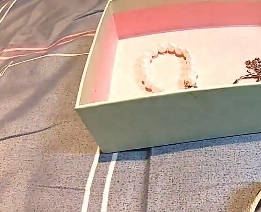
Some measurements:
What depth does the camera see pixel (49, 109) at? A rough figure will do. Roughly 9 inches from the viewpoint.
Give the depth of pixel (37, 122) relative to the camera. A rough figure will do. 8 inches or so.
Pixel (239, 176) to pixel (37, 122), how far? A rough figure will do. 7 inches or so.
How far from the camera would you say pixel (60, 25) is? A rough figure will do. The depth is 13 inches.
what depth is pixel (2, 106) at
A rough figure will do. 9 inches.
How far does pixel (191, 197) sit from pixel (228, 120)? A rough figure will do. My estimate is 2 inches.
Estimate the camera's range to pixel (191, 197). A rough figure will do. 5 inches, roughly.
